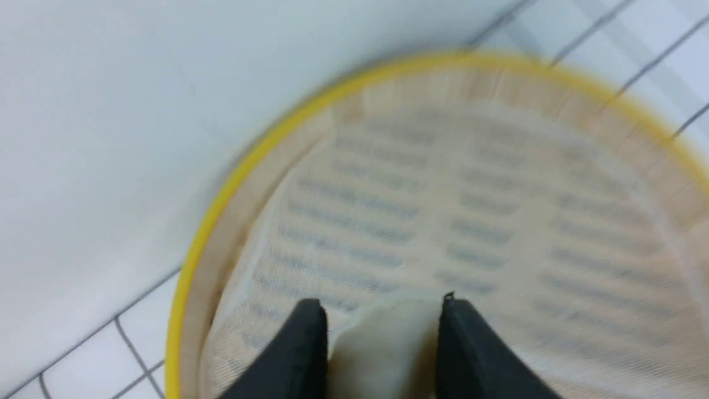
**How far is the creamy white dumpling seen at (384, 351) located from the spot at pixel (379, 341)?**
About 0.2 centimeters.

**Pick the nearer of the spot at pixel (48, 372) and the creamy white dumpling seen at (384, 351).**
The creamy white dumpling seen at (384, 351).

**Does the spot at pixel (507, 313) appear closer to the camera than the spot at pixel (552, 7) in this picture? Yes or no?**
Yes.

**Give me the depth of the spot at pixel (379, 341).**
About 10.9 centimeters.

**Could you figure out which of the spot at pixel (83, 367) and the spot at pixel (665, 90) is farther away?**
The spot at pixel (665, 90).

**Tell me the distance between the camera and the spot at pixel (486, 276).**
About 26.0 centimeters.

